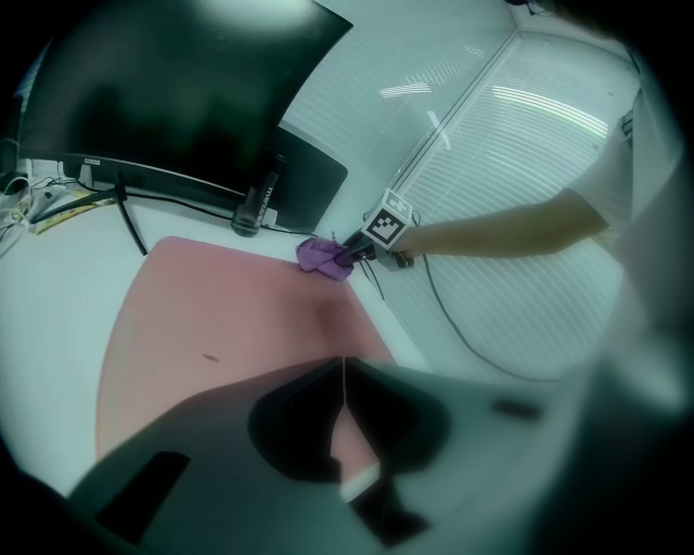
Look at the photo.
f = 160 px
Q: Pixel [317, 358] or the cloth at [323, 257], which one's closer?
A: Pixel [317, 358]
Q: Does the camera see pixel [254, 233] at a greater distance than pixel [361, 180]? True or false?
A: False
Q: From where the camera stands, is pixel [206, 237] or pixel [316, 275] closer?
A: Pixel [206, 237]
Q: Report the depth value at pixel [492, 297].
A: 32.9 cm
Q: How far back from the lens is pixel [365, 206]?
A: 58.7 cm
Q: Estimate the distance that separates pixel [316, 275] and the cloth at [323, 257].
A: 5.0 cm
